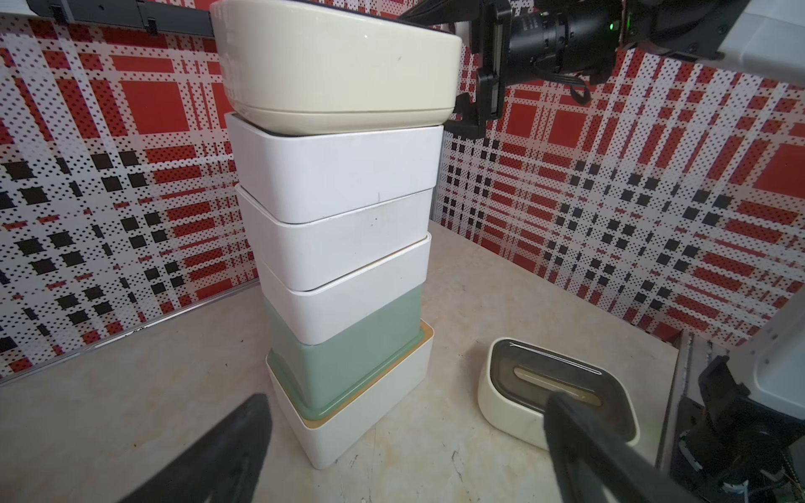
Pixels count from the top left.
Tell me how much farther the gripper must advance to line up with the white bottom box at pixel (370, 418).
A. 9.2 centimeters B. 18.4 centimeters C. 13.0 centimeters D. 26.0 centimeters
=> B
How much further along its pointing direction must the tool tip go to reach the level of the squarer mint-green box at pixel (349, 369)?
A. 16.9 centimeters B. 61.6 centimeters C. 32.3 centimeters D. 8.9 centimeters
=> A
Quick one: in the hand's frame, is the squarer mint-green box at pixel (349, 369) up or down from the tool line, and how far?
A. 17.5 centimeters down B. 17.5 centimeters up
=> A
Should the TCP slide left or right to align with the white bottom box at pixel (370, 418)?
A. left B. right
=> A
